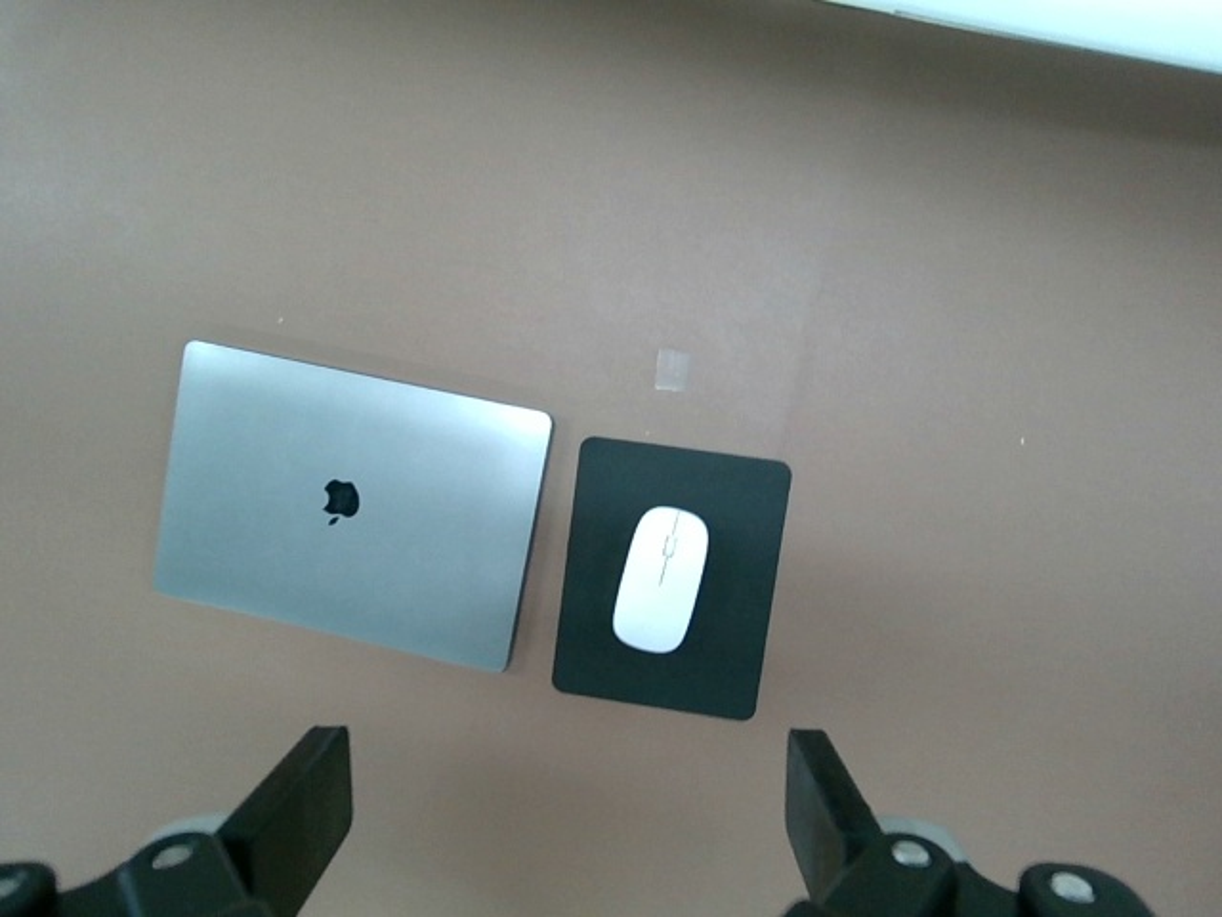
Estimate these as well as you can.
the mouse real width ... 5.7 centimeters
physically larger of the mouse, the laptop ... the laptop
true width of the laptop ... 20.7 centimeters
